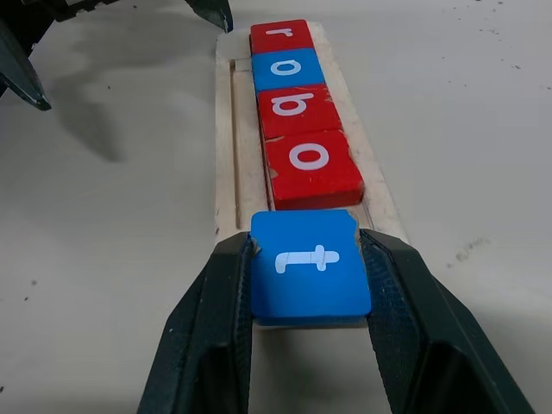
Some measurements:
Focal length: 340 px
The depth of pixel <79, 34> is 20.6cm.
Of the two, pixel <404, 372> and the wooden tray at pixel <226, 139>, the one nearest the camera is pixel <404, 372>.
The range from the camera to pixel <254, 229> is 9.9cm.
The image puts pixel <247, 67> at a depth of 17.1cm.
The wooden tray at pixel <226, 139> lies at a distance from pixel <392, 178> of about 6.8cm.
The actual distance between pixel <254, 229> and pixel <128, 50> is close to 15.4cm.
